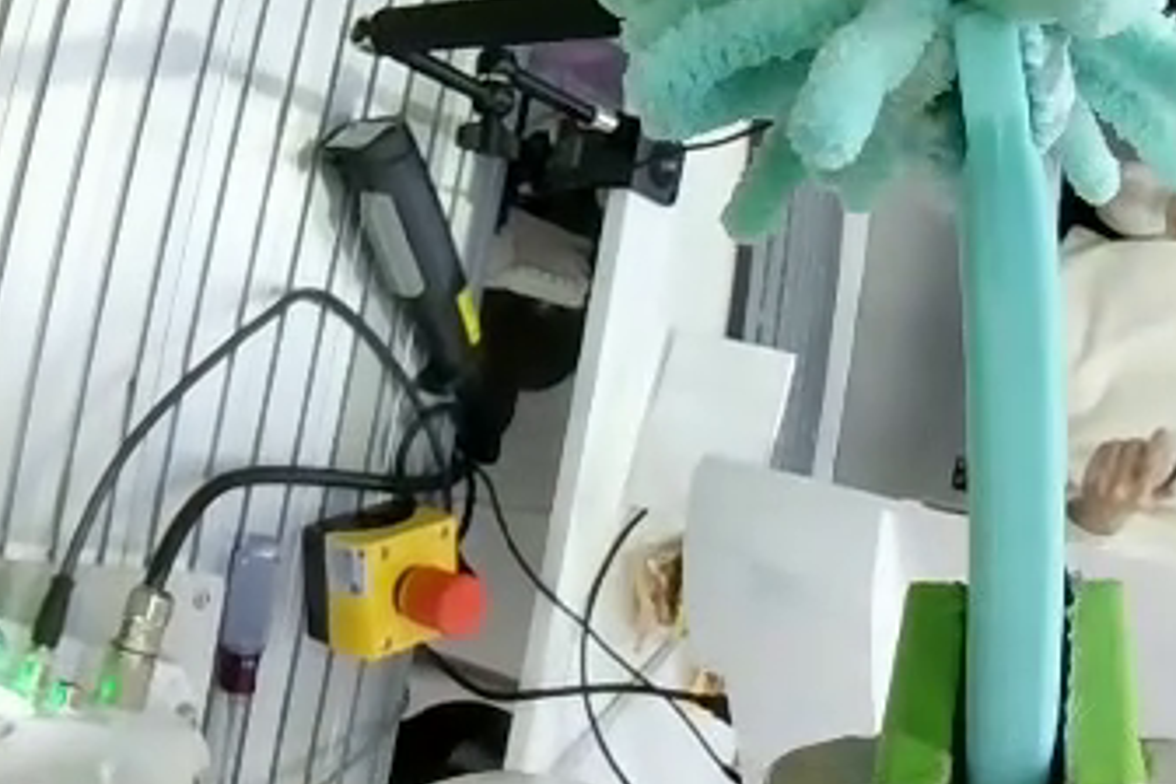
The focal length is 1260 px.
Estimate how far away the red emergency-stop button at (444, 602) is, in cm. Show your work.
Actual size ≈ 4.9 cm
Opposite edges: (397, 602), (484, 602)
Size in pixels = 484 − 397 = 87 px
Depth = focal length × actual size / size in pixels = 1260 × 4.9 / 87 = 71.0 cm
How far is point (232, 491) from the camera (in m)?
0.639
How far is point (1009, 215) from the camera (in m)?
0.121
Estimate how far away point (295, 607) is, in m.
0.683
